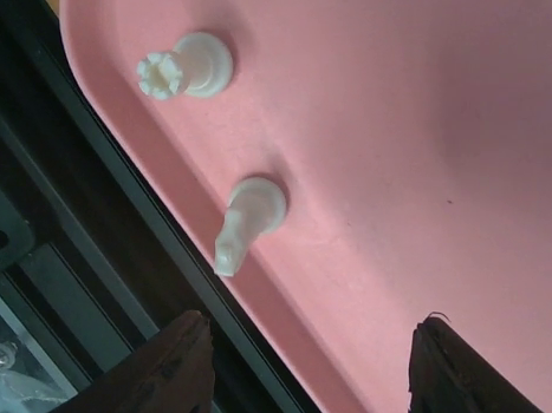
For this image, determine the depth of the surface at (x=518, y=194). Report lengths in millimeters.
I'd estimate 120 millimeters.
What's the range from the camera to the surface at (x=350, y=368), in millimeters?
Roughly 159 millimeters from the viewpoint.
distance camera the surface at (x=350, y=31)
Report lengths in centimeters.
Close to 11.6 centimeters.
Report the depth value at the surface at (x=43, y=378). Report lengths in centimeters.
It's roughly 20.6 centimeters from the lens.
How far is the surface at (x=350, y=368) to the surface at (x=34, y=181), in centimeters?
Best guess: 12.8 centimeters.
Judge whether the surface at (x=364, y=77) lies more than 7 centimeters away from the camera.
Yep.
